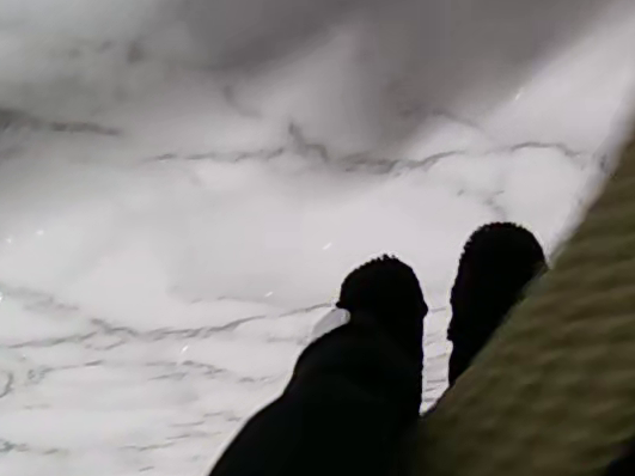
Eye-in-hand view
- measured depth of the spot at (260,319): 7.9 inches
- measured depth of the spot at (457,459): 3.2 inches
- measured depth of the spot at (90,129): 5.4 inches
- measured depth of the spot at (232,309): 7.7 inches
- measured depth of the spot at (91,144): 5.5 inches
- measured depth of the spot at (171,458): 10.5 inches
